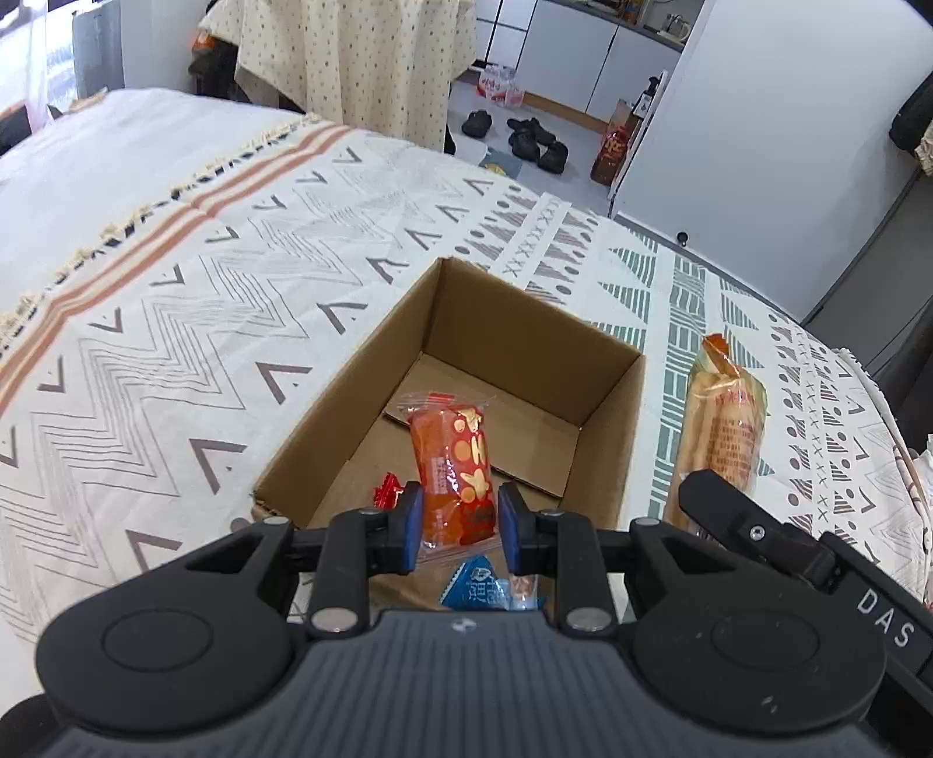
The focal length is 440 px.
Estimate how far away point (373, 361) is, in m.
0.243
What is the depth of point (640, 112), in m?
1.374
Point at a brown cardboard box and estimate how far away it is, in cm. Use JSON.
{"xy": [561, 385], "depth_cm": 31.1}
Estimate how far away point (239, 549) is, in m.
0.080
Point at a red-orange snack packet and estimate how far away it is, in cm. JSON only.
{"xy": [448, 438], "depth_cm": 14.9}
